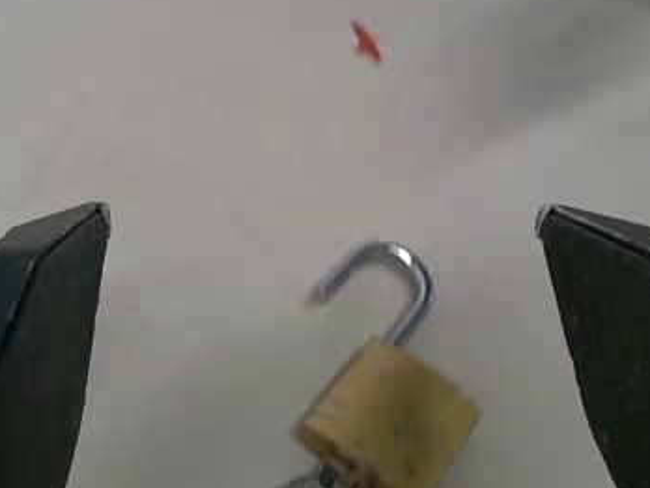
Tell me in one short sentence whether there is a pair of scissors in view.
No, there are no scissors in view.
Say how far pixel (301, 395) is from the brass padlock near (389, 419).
1.5 centimeters.
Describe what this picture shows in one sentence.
An open brass padlock lies on a pale surface between two dark gripper fingers, with a small red object farther away.
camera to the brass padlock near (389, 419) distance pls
12.6 centimeters.
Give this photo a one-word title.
Padlock
